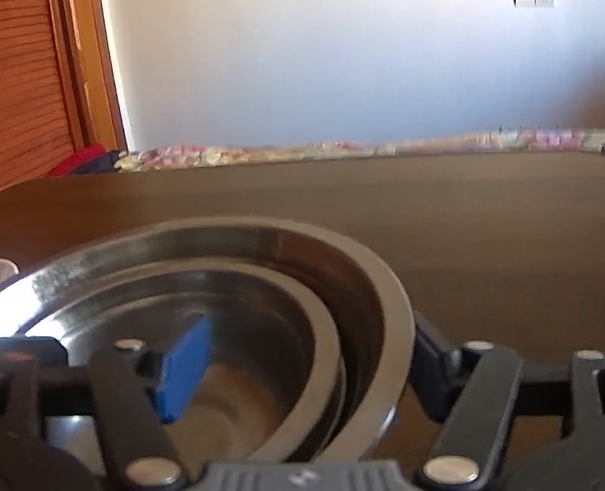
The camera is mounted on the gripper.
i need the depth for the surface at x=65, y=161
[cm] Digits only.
126.1
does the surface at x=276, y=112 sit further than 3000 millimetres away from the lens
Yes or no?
No.
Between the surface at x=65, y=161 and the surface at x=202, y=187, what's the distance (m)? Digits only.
1.015
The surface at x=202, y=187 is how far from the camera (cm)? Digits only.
43.1
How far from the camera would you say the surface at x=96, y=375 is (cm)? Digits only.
8.4
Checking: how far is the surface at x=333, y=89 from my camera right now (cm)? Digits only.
203.1
